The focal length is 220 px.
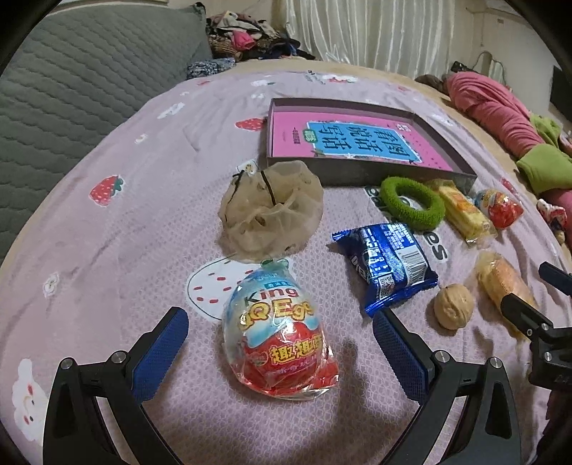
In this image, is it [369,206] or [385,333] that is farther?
[369,206]

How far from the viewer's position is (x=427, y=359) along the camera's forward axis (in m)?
0.062

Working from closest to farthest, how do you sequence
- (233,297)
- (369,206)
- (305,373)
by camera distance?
(305,373) < (233,297) < (369,206)

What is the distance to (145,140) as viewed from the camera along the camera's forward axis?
1.016ft

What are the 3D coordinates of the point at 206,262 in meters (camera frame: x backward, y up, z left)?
(-0.163, -0.013, 0.058)

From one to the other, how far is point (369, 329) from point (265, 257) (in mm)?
91

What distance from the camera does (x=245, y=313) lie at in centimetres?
9.9

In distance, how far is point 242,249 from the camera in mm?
163

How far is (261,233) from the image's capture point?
16.1 centimetres

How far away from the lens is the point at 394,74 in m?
1.031

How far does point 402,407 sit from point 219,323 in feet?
0.428

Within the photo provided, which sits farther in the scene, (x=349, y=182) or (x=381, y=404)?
(x=349, y=182)

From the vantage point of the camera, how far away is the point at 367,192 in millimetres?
229

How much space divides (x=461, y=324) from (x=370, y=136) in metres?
0.308

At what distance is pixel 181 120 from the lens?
355 millimetres

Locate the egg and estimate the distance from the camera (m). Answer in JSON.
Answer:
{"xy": [279, 329], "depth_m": 0.091}

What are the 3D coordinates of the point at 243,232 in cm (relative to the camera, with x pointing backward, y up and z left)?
(-15.9, 0.9, 2.8)
